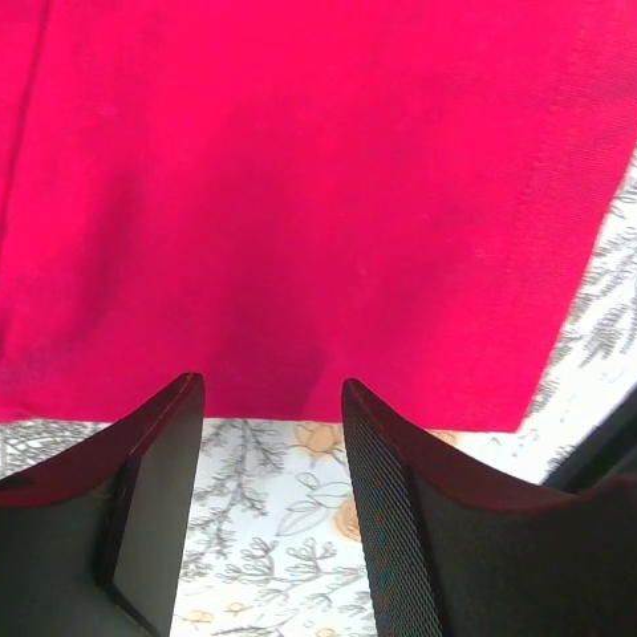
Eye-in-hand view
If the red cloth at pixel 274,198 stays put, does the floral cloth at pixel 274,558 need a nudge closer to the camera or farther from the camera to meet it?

Closer.

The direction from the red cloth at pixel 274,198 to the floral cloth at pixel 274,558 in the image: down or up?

Down.

